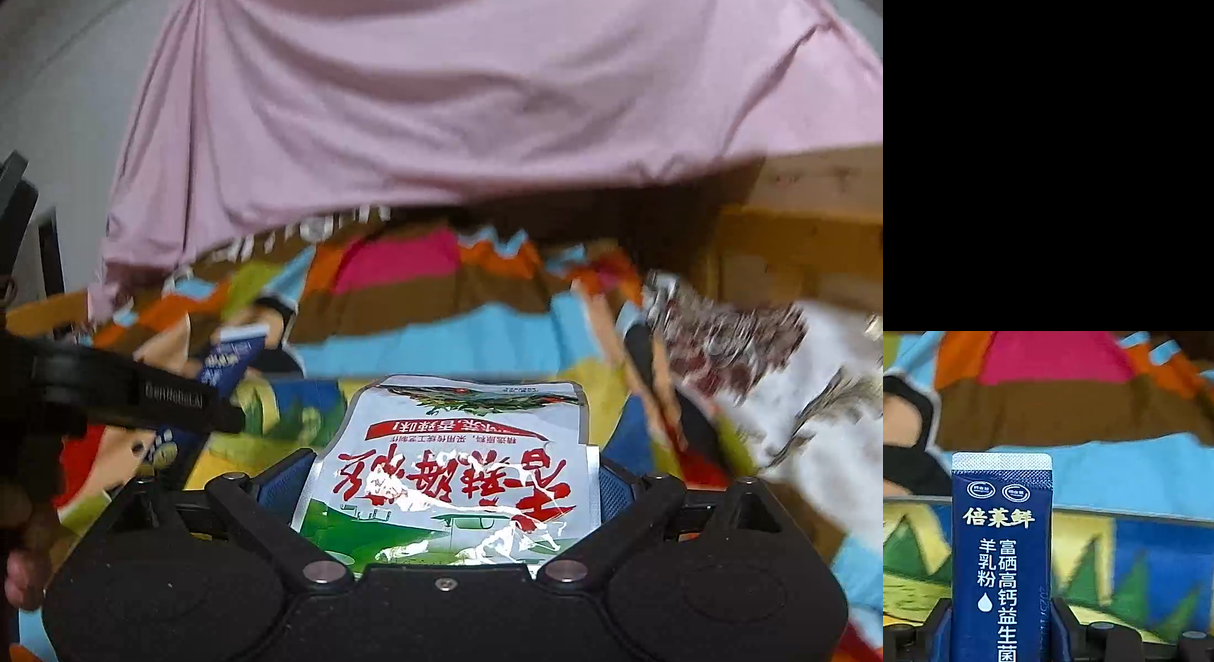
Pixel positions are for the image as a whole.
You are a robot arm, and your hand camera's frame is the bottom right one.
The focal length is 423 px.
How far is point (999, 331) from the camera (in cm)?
39.3
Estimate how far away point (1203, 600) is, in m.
0.272
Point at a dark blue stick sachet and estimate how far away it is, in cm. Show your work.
Pixel: (1001, 584)
Edges: (953, 588), (1050, 591)
Size in pixels = √((1050 - 953)² + (591 - 588)²) = 97 px
Real size ≈ 3.1 cm
Distance from the camera = focal length × real size / size in pixels = 423 × 3.1 / 97 = 13.5 cm
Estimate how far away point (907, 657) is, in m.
0.098
